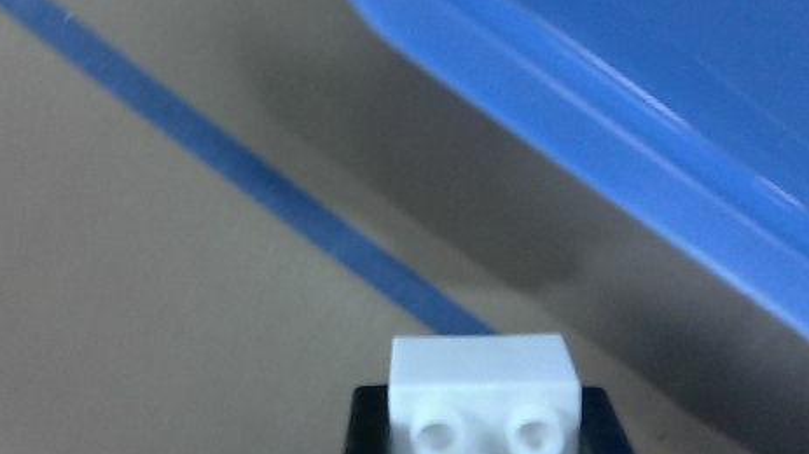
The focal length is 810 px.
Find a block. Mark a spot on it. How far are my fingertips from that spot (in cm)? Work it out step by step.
Where the fingertips would meet: pixel (486, 429), depth ≈ 16.0 cm
Block: pixel (483, 407), depth ≈ 13.8 cm
Forward = object depth - fingertip depth = 13.8 - 16.0 = -2.2 cm
Right of the fingertips ≈ -0.2 cm
Down from the fingertips ≈ -1.2 cm
Total distance = sqrt(forward^2 + right^2 + down^2) = sqrt((-2.2)^2 + (-0.2)^2 + (-1.2)^2) = 2.5 cm
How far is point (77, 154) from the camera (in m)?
0.227
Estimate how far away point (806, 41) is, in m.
0.209
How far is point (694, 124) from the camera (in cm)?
21.3
